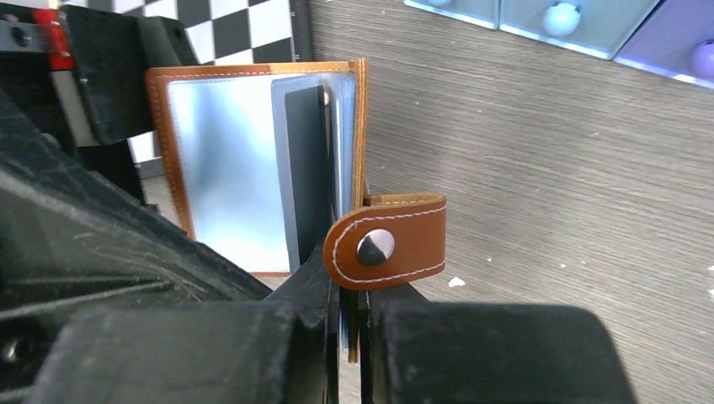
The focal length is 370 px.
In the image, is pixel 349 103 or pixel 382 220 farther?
pixel 349 103

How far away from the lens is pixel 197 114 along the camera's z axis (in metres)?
0.152

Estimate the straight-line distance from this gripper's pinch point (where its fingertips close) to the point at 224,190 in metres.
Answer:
0.059

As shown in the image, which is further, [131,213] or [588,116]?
[588,116]

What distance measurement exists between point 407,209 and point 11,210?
0.317 feet

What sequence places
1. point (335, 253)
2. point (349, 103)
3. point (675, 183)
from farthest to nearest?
point (675, 183) > point (349, 103) > point (335, 253)

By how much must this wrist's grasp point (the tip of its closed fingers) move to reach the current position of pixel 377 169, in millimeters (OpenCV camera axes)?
(17, -42, 123)

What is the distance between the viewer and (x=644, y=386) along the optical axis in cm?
3.0

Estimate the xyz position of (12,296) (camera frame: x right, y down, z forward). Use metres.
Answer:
(-0.091, 0.024, 0.094)

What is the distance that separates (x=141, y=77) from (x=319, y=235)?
11.1 cm

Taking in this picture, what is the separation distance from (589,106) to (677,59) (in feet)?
0.152

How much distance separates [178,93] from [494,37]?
210mm

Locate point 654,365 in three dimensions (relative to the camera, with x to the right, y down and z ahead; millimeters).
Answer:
(175, 96, 213)

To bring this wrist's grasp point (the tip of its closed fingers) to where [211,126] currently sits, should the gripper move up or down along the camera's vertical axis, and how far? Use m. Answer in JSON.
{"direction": "up", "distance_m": 0.049}

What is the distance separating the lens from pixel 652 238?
21.7 cm

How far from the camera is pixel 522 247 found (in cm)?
23.9

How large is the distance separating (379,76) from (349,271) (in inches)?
8.81

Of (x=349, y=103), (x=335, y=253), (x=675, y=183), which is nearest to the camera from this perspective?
(x=335, y=253)

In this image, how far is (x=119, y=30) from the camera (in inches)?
5.89

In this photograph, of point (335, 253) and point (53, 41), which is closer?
point (335, 253)

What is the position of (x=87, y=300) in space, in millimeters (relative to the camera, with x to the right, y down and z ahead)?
(-72, 26, 95)

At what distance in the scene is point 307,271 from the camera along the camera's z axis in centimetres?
10.3

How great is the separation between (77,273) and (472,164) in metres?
0.224

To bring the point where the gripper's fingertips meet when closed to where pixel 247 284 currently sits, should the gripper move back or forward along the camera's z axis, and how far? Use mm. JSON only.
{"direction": "back", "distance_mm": 46}

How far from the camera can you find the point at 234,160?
151 millimetres

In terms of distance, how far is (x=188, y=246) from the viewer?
3.87 inches

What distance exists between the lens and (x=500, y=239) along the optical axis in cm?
24.4
